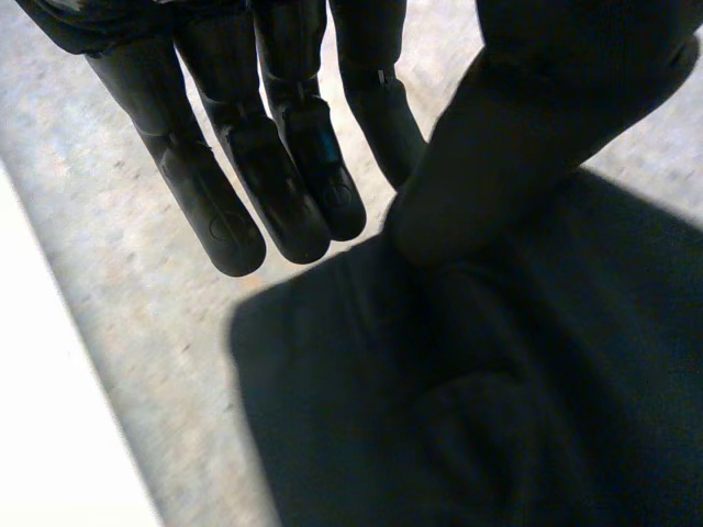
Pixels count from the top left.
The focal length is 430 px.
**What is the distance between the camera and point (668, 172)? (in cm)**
57.7 centimeters.

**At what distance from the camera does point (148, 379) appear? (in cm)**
52.6 centimeters.

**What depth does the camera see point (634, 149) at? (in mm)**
588 millimeters.

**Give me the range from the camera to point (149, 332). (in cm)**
54.3 centimeters.

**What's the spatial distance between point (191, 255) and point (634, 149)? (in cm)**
61.8 centimeters.

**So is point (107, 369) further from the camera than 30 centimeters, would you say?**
Yes.

